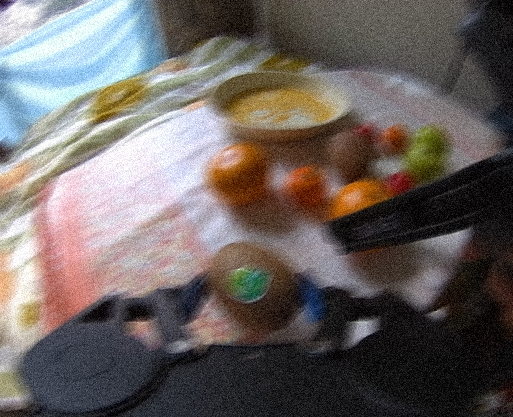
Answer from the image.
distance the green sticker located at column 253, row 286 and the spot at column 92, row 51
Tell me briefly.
156 cm or so.

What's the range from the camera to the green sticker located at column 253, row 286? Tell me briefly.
Depth: 12 cm.

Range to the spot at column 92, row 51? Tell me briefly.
Around 86 cm.

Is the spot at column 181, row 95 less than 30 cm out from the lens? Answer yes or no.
no

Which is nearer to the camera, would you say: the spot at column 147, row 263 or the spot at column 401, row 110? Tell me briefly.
The closer one is the spot at column 147, row 263.

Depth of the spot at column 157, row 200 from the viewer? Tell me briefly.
It's about 24 cm away.

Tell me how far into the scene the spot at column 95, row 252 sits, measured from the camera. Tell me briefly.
The spot at column 95, row 252 sits about 21 cm away.

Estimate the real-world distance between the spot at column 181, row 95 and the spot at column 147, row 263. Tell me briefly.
Approximately 72 cm.

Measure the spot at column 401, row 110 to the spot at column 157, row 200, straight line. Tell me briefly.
Roughly 43 cm in a straight line.

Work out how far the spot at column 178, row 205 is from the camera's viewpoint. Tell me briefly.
Estimated at 23 cm.

